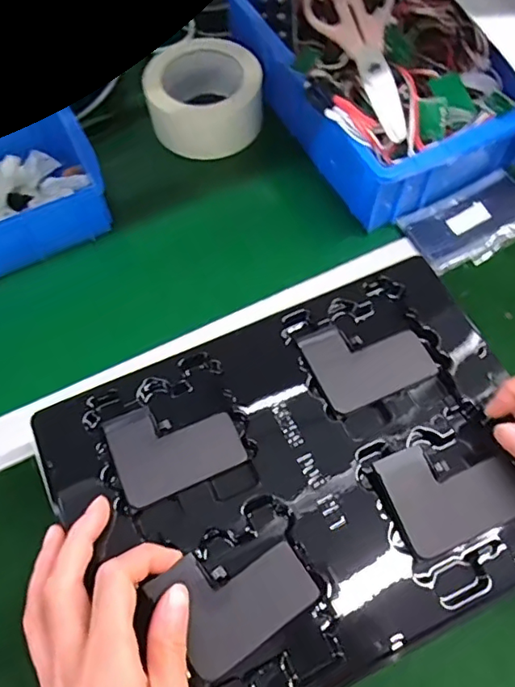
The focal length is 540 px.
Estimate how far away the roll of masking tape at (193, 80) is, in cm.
54.4
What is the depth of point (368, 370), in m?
0.360
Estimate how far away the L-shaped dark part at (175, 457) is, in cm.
34.0
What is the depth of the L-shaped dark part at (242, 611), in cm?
29.5
